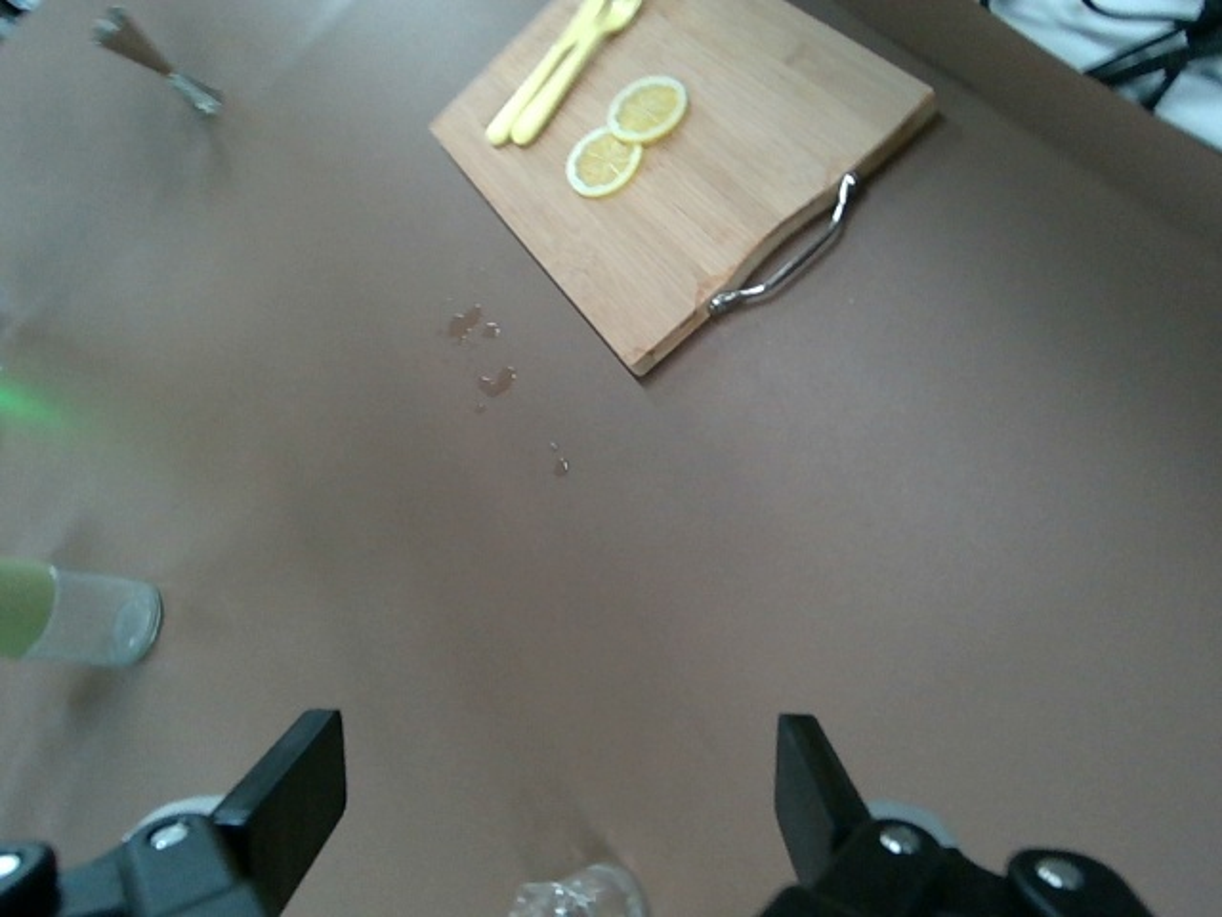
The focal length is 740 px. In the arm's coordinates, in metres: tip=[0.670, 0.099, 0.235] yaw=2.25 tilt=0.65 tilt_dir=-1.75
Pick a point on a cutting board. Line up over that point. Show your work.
Cutting board: pixel (795, 106)
Where the gripper would land: (806, 731)
Gap right in the image: about 0.036 m
Gap up in the image: about 0.367 m
Image right, in the arm's axes = (cos(yaw), sin(yaw)) = (cos(2.25), sin(2.25)) = (-0.628, 0.778)
Image up, in the arm's axes = (-sin(yaw), cos(yaw)) = (-0.778, -0.628)
Move = gap right * image right + gap up * image up = 0.036 * (-0.628, 0.778) + 0.367 * (-0.778, -0.628) = (-0.308, -0.202) m
Goal = tip + move = (0.670, 0.099) + (-0.308, -0.202) = (0.362, -0.103) m
Distance to move = sqrt((-0.308)^2 + (-0.202)^2) = 0.368 m
Lined up to begin with (within 0.02 m)? 0.368 >= 0.02, so no
